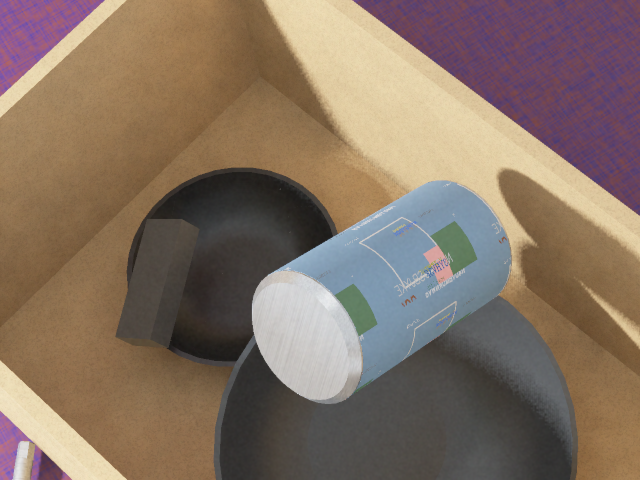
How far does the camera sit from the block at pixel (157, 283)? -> 0.970m
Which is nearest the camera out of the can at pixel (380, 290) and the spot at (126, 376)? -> the can at pixel (380, 290)
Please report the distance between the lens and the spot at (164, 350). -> 1.010m
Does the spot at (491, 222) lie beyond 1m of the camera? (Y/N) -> N
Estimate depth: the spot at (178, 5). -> 0.954m
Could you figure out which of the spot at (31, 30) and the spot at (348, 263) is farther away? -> the spot at (31, 30)
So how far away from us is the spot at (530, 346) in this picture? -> 0.923m
